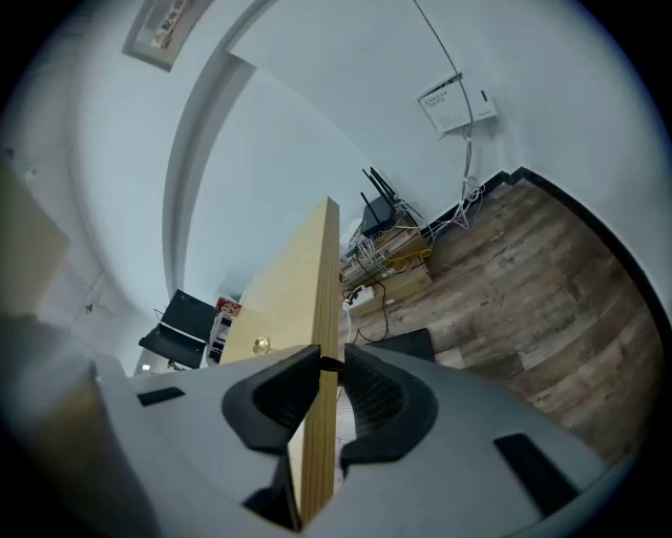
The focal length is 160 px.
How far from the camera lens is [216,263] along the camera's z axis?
1279 millimetres

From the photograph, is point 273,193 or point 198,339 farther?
point 198,339

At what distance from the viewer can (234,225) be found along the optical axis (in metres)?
1.007

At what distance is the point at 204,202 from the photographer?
864mm

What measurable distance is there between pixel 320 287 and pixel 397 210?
65.5 cm

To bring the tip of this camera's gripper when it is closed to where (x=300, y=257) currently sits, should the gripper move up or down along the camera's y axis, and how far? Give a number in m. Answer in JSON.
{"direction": "up", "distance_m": 0.063}

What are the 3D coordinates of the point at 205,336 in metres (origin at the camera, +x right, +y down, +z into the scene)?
(-1.165, 0.649, 1.117)

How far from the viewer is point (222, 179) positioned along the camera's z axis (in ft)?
2.531

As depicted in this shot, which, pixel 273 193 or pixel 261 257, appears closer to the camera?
pixel 273 193

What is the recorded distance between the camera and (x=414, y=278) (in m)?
0.746

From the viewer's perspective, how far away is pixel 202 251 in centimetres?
117.7

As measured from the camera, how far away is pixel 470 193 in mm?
643

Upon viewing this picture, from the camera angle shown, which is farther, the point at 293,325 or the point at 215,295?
the point at 215,295

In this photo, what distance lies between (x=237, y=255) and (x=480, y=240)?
166.8 cm

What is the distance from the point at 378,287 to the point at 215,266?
4.792 ft

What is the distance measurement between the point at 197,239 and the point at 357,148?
4.505ft

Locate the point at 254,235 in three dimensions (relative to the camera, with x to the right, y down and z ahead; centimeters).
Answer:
(-58.7, -21.0, 107.7)

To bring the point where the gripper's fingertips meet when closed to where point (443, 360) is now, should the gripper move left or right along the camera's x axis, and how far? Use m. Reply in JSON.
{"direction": "right", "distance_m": 0.473}

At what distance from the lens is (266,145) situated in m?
0.666

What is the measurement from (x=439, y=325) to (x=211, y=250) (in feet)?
5.554

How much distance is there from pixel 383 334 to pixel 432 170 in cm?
90.3

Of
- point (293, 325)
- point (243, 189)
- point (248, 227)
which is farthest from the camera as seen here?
point (248, 227)

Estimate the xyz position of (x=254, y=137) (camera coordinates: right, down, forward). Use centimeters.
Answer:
(-41.1, -65.2, 62.9)

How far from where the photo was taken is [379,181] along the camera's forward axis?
0.661 m

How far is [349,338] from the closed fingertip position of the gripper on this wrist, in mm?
971

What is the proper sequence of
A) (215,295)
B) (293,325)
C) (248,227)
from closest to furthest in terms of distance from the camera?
(293,325) → (248,227) → (215,295)

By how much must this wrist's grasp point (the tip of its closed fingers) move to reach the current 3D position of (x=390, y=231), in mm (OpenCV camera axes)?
(283, -218, 655)
